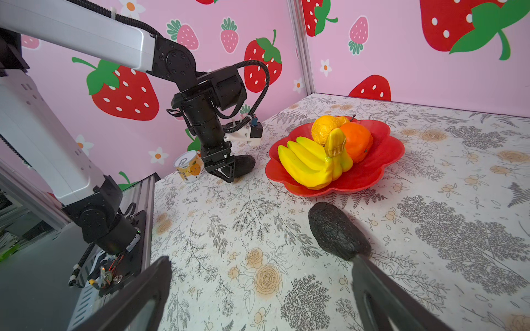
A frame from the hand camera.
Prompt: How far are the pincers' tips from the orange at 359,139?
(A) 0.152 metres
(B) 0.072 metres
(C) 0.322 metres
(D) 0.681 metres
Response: C

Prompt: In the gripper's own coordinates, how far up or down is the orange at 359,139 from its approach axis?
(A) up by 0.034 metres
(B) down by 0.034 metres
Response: B

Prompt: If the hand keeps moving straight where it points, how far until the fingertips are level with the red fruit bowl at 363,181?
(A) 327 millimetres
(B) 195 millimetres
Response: B

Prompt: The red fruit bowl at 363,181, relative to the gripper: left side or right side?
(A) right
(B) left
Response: A

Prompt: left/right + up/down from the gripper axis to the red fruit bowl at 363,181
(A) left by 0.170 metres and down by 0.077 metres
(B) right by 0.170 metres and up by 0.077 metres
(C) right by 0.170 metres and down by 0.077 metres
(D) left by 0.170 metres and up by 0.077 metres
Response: C

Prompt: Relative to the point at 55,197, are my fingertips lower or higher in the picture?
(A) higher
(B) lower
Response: B

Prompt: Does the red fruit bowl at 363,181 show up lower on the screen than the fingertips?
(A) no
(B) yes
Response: A

